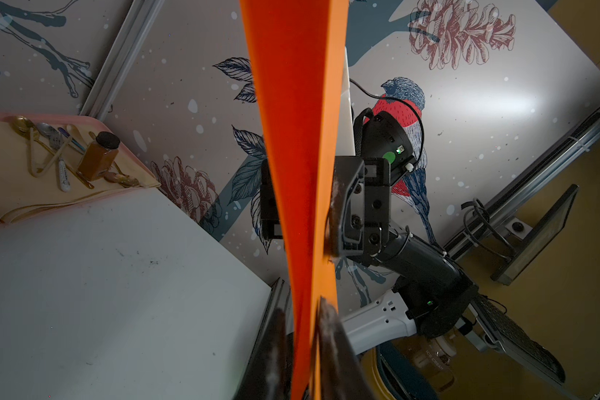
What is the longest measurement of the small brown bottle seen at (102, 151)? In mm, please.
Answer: I'd say 117 mm.
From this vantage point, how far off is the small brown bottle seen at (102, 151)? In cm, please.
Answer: That's 54.7 cm.
